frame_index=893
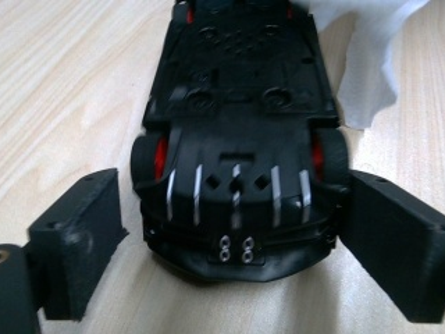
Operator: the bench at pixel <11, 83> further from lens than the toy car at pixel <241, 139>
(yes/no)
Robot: Yes
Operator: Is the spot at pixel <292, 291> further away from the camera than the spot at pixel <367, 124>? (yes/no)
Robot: No
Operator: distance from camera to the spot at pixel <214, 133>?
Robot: Approx. 0.086 metres
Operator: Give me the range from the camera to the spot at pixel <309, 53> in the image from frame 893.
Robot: Approx. 0.105 metres
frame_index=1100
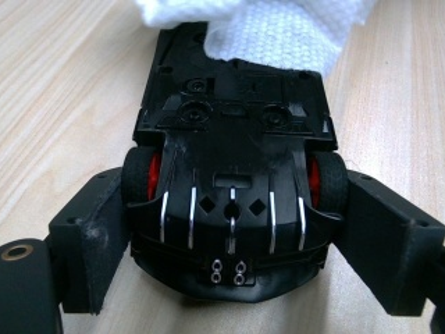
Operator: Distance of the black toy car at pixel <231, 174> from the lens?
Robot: Approx. 0.079 metres
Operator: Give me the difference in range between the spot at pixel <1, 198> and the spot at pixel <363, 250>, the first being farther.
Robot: Approx. 0.046 metres
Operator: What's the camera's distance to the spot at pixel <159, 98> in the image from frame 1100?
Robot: Approx. 0.096 metres
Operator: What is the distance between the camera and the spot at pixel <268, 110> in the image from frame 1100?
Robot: Approx. 0.093 metres
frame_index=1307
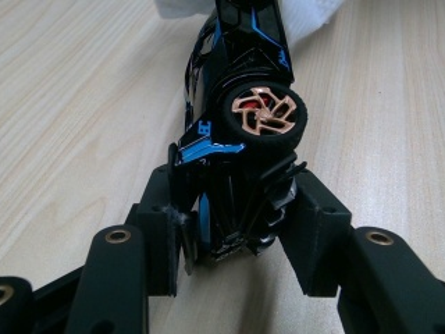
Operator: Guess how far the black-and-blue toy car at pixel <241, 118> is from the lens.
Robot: Approx. 0.071 metres
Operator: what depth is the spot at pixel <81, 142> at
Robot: Approx. 0.156 metres
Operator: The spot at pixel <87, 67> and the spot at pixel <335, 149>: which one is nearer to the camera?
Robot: The spot at pixel <335, 149>
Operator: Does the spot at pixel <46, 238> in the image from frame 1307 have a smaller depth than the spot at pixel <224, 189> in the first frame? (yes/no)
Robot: No
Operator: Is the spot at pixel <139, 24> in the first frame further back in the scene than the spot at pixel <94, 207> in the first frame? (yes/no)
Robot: Yes
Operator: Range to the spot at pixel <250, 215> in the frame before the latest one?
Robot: Approx. 0.074 metres
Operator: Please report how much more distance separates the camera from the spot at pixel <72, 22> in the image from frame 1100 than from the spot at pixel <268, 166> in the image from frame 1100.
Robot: Approx. 0.104 metres
